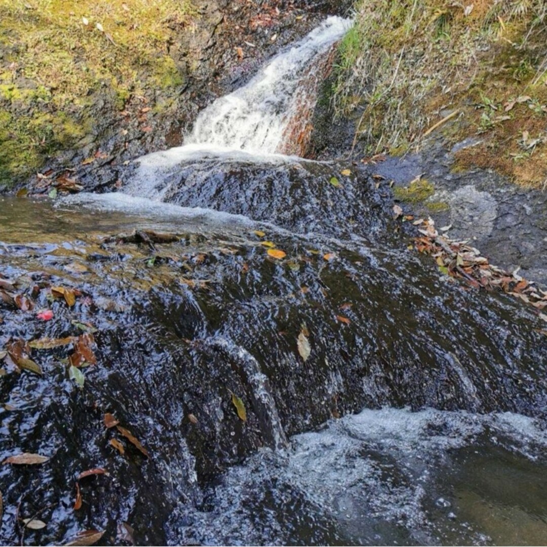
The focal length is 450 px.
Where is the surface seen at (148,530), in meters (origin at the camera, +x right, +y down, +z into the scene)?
(-0.49, 1.01, 1.76)

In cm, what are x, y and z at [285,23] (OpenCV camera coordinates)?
(23, -485, 864)

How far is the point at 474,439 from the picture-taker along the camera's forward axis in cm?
279

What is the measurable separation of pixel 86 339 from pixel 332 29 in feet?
27.8

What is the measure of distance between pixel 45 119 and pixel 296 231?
12.5 ft

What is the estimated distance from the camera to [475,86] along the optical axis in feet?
18.3

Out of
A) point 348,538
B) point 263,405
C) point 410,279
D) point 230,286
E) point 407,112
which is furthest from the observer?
point 407,112

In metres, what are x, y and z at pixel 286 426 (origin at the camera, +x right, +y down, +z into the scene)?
(0.07, 0.88, 2.57)

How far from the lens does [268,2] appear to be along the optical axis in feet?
28.8

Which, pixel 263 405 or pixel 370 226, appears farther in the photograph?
pixel 370 226

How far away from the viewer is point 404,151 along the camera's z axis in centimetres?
577

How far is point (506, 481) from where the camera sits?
244cm

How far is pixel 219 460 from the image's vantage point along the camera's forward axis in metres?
2.23

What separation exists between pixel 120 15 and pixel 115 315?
21.6 feet

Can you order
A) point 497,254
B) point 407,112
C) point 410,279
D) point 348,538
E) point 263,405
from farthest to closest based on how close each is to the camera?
point 407,112, point 497,254, point 410,279, point 263,405, point 348,538

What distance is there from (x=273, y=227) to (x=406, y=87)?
315 cm

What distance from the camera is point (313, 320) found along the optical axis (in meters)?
3.04

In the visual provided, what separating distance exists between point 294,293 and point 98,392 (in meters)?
1.61

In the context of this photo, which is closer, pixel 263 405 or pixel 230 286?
pixel 263 405

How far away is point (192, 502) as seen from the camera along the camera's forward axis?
2.00 metres

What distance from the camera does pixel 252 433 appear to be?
2.40 m

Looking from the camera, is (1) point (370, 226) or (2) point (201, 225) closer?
(2) point (201, 225)

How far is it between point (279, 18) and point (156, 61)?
9.93ft
